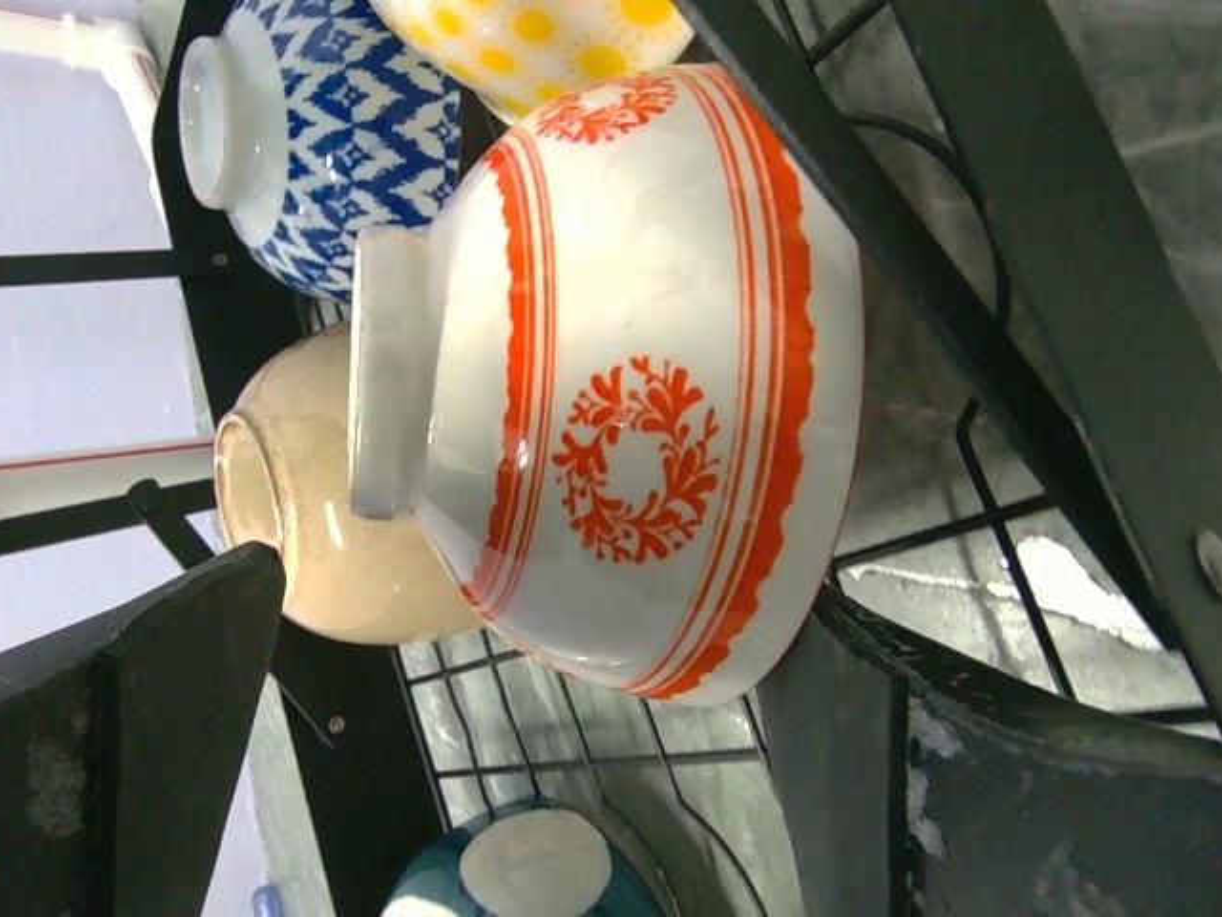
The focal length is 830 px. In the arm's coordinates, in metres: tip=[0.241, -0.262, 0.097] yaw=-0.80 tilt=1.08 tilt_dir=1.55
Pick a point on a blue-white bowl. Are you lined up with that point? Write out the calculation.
Blue-white bowl: at (316, 106)
Spot straight below the gripper: (793, 496)
Offset right in the image ≈ -0.117 m
Offset up in the image ≈ 0.099 m
Image right, in the arm's axes = (cos(yaw), sin(yaw)) = (cos(-0.80), sin(-0.80)) = (0.697, -0.717)
Image up, in the arm's axes = (-sin(yaw), cos(yaw)) = (0.717, 0.697)
Move = offset right × image right + offset up × image up = -0.117 × (0.697, -0.717) + 0.099 × (0.717, 0.697) = (-0.011, 0.153) m
New position = tip + move = (0.241, -0.262) + (-0.011, 0.153) = (0.230, -0.109) m
Distance to move = √((-0.011)² + 0.153²) = 0.153 m
Lined up (within 0.02 m)? 0.153 ≥ 0.02, so no
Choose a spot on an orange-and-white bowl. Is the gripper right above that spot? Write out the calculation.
Orange-and-white bowl: at (608, 335)
Spot straight below the gripper: (793, 496)
Offset right in the image ≈ 0.040 m, ignoring height (the point only appears left of the landing spot because of the viewpoint)
Offset up in the image ≈ 0.043 m
Image right, in the arm's axes = (cos(yaw), sin(yaw)) = (cos(-0.80), sin(-0.80)) = (0.697, -0.717)
Image up, in the arm's axes = (-sin(yaw), cos(yaw)) = (0.717, 0.697)
Move = offset right × image right + offset up × image up = 0.040 × (0.697, -0.717) + 0.043 × (0.717, 0.697) = (0.059, 0.001) m
New position = tip + move = (0.241, -0.262) + (0.059, 0.001) = (0.300, -0.261) m
Distance to move = √(0.059² + 0.001²) = 0.059 m
Lined up (within 0.02 m)? 0.059 ≥ 0.02, so no
